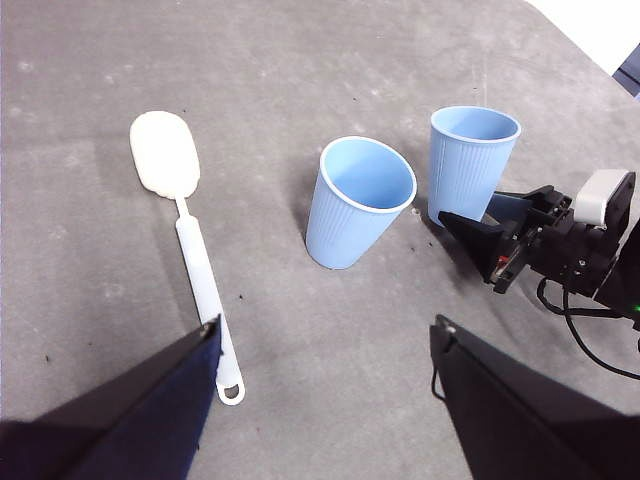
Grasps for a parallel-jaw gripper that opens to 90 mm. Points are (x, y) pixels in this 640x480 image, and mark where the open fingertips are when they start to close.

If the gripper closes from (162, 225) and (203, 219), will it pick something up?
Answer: Yes

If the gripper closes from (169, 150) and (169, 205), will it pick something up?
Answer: No

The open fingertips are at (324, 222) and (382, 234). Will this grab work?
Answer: No

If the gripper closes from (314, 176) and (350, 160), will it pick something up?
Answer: No

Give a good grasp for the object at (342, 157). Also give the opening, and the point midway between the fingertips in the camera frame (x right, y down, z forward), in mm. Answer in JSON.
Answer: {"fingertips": [[305, 194], [405, 225]], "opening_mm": 90, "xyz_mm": [24, -26, 386]}

